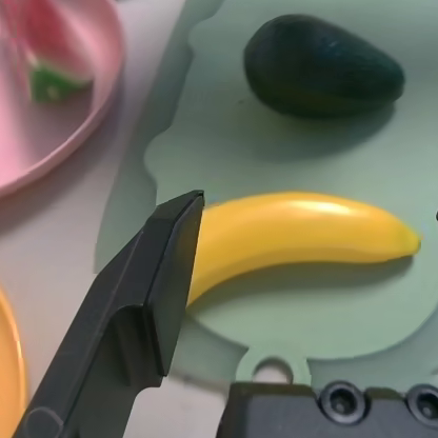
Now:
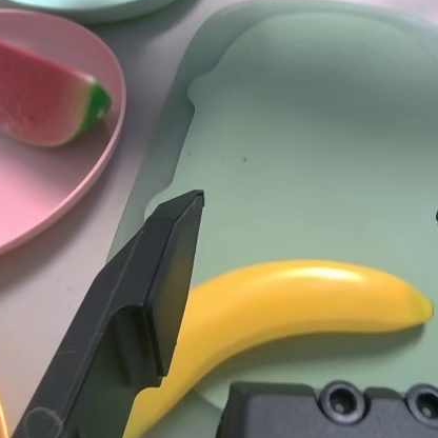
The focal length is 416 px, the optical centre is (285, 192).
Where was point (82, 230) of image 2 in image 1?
[86, 171]
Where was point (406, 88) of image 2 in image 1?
[410, 28]
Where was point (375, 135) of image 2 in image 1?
hidden
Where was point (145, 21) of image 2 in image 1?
out of view
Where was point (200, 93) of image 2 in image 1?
[200, 39]
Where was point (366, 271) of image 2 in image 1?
[352, 204]
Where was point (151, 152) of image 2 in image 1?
[151, 97]
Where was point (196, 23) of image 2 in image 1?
out of view
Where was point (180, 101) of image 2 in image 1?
[181, 48]
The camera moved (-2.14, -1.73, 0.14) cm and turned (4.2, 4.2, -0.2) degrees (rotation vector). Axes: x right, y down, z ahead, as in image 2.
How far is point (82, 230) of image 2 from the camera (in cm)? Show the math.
Same point in image 1: (86, 171)
Lens distortion: small
Without the rotation = (86, 171) rotated by (-4.2, -4.2, 0.2) degrees = (47, 201)
Parallax in x = 47 − 82 = -35 px
Pixels from centre = 47 − 285 = -238 px
Depth = (focal length × move right − pixels from centre × move ahead) / parallax = (416 × (-2.14) − (-238) × 0.14) / (-35) = (-890.24 − (-33.32)) / (-35) = -856.92 / (-35) = 24.5 cm
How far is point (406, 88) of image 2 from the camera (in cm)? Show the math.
Same point in image 1: (410, 28)
Lens distortion: small
Without the rotation = (410, 28) rotated by (-4.2, -4.2, 0.2) degrees = (375, 65)
Parallax in x = 375 − 406 = -31 px
Pixels from centre = 375 − 285 = 90 px
Depth = (focal length × move right − pixels from centre × move ahead) / parallax = (416 × (-2.14) − 90 × 0.14) / (-31) = (-890.24 − 12.6) / (-31) = -902.84 / (-31) = 29.1 cm
